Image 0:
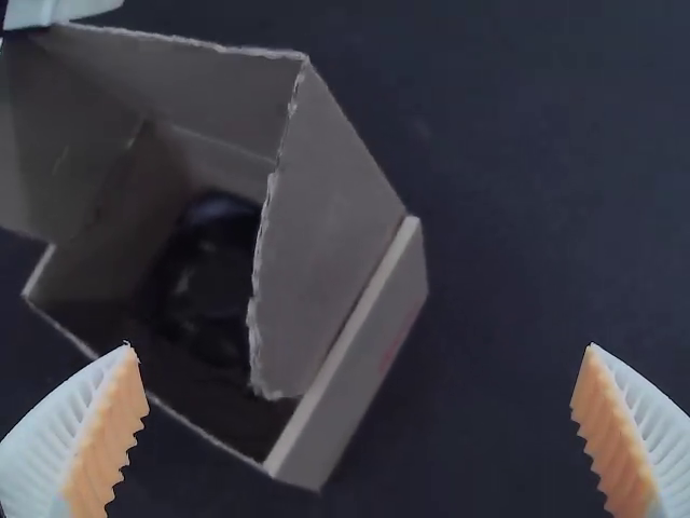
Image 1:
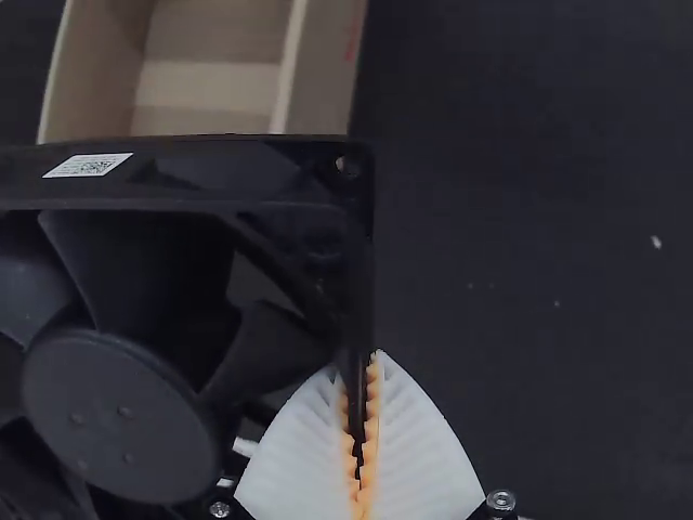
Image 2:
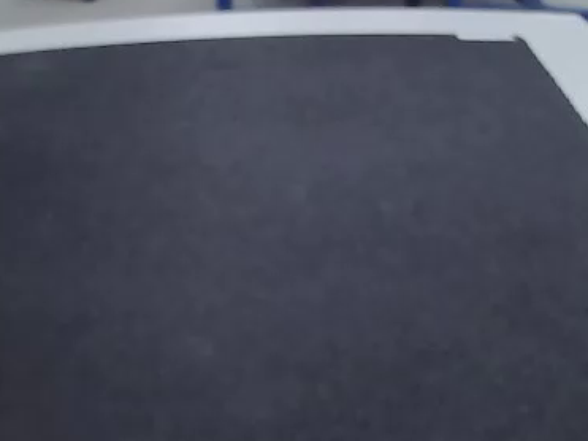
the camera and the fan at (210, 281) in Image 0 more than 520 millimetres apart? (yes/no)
No.
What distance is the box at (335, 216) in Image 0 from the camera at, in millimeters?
Approximately 202 millimetres.
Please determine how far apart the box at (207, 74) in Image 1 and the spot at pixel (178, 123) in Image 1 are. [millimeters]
Approximately 39 millimetres.
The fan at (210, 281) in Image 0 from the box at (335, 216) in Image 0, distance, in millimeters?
Approximately 183 millimetres.
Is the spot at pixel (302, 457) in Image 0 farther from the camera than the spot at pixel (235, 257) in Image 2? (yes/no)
No.
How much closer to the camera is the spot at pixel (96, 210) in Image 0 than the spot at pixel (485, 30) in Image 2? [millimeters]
681 millimetres.
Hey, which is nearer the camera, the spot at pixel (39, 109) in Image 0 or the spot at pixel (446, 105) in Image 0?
The spot at pixel (39, 109) in Image 0.
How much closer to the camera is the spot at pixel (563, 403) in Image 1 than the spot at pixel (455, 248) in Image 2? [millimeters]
215 millimetres.
